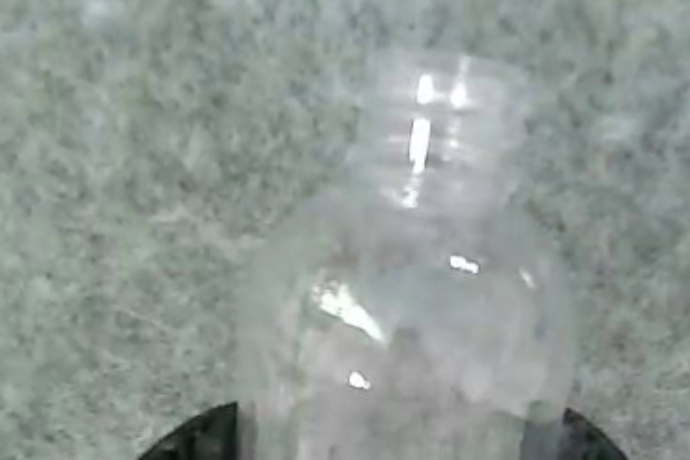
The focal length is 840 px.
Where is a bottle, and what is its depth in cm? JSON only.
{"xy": [406, 318], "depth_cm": 11.7}
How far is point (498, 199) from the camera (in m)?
0.113
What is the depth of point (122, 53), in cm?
11.0
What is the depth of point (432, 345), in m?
0.118
